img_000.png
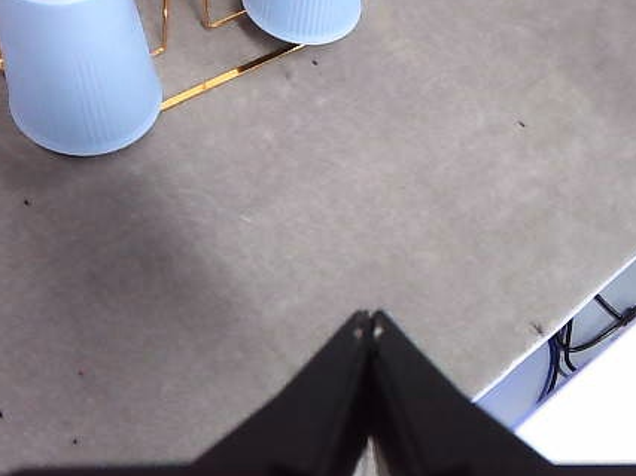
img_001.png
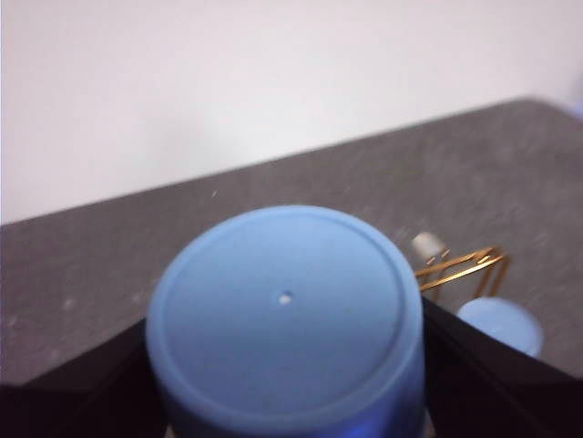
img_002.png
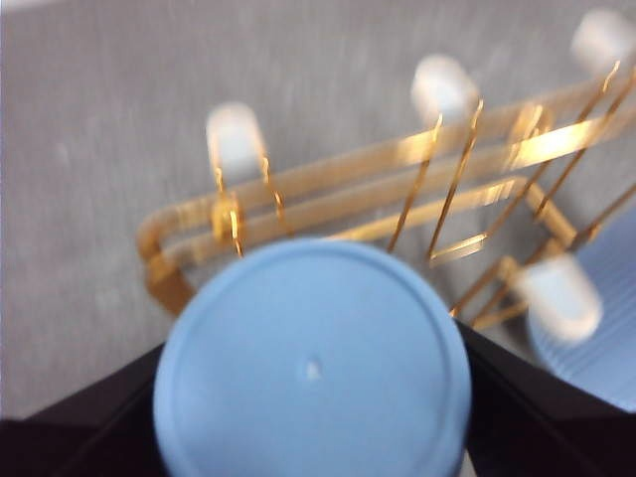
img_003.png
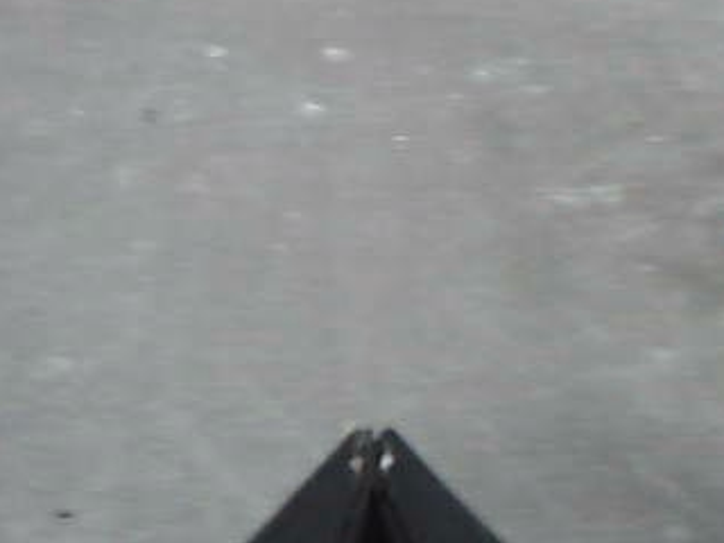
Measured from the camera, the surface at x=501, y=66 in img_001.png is 81.7 cm away.
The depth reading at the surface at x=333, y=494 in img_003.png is 11.0 cm.
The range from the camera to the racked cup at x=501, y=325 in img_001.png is 31.4 cm.
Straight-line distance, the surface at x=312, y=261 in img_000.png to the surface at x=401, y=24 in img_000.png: 21.9 cm.
